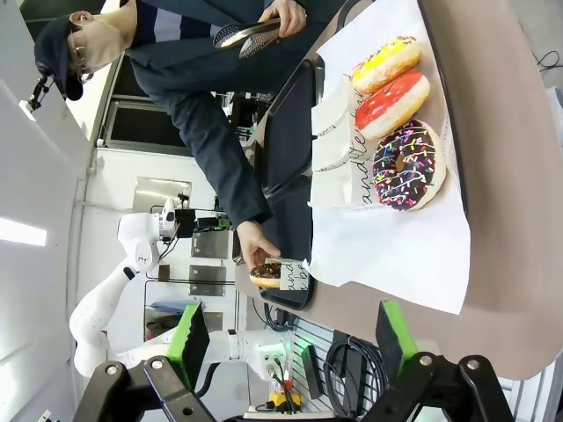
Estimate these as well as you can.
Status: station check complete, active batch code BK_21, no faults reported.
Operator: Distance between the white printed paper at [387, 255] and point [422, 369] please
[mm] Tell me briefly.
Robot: Looks like 306 mm.
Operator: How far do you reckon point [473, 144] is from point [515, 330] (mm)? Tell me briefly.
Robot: Straight line: 180 mm.
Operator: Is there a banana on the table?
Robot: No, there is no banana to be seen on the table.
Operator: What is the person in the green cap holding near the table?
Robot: The cap is dark rather than green, and the person is holding tongs in one hand and reaching toward a donut with the other.
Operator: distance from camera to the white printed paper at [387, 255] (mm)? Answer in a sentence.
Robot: I'd say 374 mm.
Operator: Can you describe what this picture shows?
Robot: A masked person in dark clothes holds tongs and reaches toward a donut at a table with more donuts on white paper, with a white robot arm in the background and gripper jaws at the edge of the view.
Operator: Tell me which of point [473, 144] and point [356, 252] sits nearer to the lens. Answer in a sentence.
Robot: Pretty sure it's point [473, 144].
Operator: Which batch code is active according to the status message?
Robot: The active batch code is BK_21.
